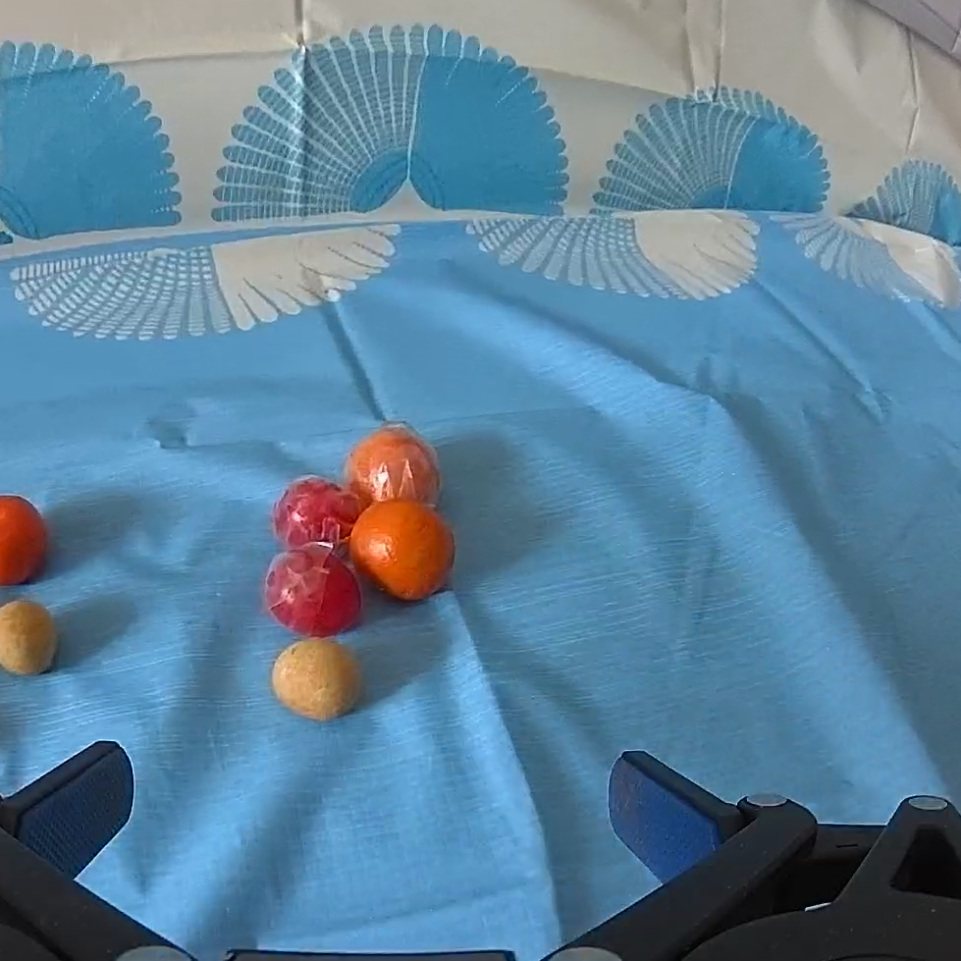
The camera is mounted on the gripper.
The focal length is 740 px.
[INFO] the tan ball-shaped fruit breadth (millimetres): 28
